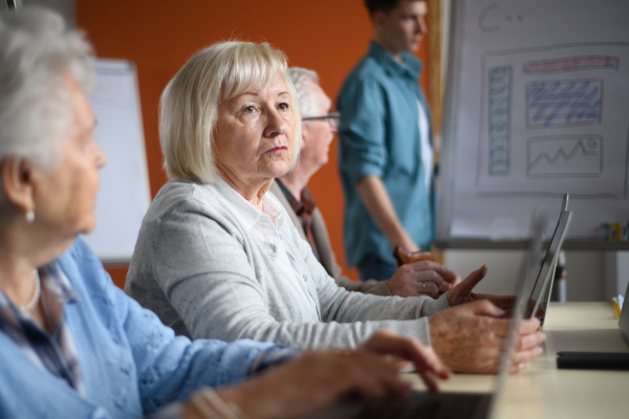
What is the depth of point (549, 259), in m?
1.235
